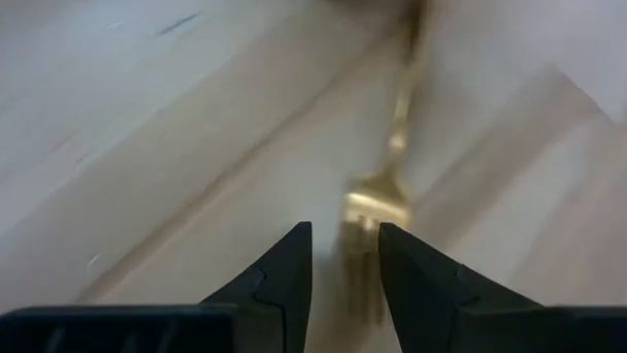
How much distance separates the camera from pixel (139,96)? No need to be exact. 0.12 metres
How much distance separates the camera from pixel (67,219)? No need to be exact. 0.10 metres
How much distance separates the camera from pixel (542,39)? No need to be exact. 0.15 metres
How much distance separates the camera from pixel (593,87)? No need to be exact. 0.15 metres
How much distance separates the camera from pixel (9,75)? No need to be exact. 0.11 metres
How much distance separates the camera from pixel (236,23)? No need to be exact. 0.13 metres
